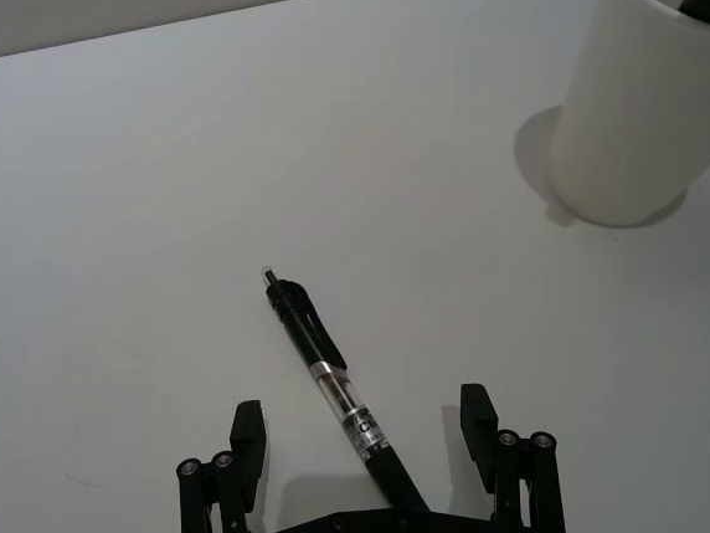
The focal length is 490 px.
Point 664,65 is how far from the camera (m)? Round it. Around 0.18 meters
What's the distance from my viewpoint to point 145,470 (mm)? Around 203 millimeters
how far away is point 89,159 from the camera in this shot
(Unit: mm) Around 285 millimeters
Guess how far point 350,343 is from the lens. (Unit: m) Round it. Around 0.23 meters
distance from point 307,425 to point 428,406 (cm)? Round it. Around 5 centimeters
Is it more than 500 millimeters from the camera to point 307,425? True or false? False
